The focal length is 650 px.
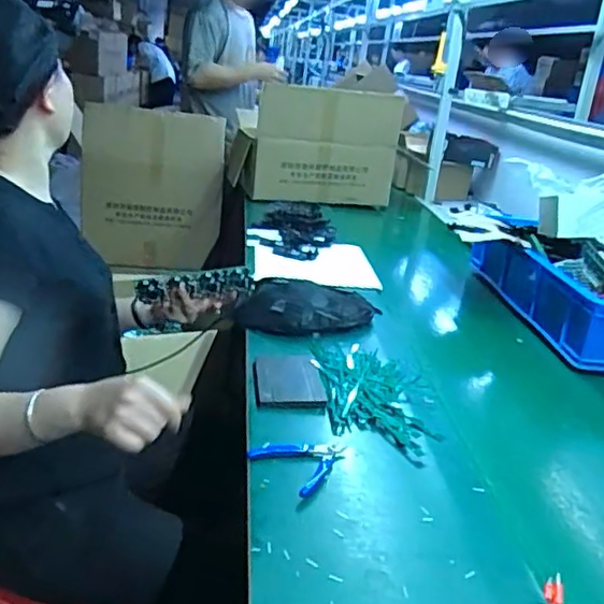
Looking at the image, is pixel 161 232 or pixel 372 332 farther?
pixel 161 232

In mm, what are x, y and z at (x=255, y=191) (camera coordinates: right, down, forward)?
(-156, -367, 2158)

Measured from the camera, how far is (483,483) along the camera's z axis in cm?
82.2

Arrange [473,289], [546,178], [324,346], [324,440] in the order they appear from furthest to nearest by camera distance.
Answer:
[473,289] → [546,178] → [324,346] → [324,440]

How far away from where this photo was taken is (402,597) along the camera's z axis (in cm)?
62.9

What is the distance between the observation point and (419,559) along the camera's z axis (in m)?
0.679

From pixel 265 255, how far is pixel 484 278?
0.551 m

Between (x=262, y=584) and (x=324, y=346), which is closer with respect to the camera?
(x=262, y=584)

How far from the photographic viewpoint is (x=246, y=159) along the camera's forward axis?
2.120m

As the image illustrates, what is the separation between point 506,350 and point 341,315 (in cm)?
34.6

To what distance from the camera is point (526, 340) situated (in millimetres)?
1307

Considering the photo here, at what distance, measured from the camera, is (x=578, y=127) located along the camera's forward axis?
1.948 m

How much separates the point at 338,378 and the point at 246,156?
127.0 cm

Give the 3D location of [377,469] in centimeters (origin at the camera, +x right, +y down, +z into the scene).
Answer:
(9.6, 21.2, 82.1)

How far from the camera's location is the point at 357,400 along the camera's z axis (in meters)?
0.957

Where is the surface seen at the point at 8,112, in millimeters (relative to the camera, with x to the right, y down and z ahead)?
(-389, -251, 856)

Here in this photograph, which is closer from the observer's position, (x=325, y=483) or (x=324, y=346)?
(x=325, y=483)

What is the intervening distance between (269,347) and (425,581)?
527mm

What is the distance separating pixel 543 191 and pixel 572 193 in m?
0.076

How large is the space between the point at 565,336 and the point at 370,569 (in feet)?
2.352

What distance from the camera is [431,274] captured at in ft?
5.740

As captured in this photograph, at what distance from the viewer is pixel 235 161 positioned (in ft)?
7.207

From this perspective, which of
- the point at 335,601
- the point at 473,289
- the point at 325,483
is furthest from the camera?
the point at 473,289
